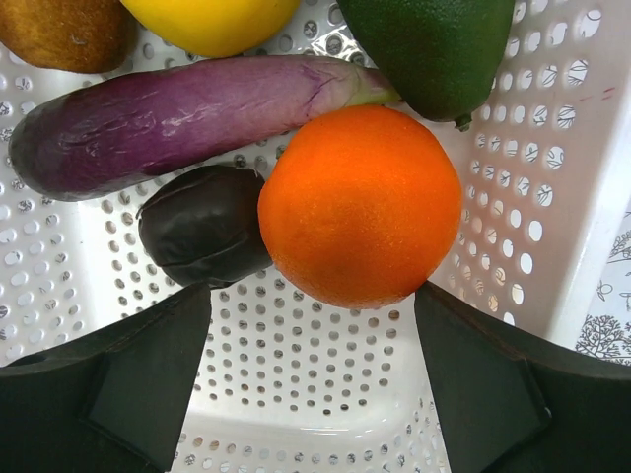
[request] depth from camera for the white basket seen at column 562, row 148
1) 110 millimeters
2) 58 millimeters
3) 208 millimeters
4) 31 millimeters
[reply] 1
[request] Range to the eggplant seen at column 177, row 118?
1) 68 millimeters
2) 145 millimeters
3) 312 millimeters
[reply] 2
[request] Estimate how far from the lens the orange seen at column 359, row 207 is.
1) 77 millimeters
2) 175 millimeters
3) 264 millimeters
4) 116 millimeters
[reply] 4
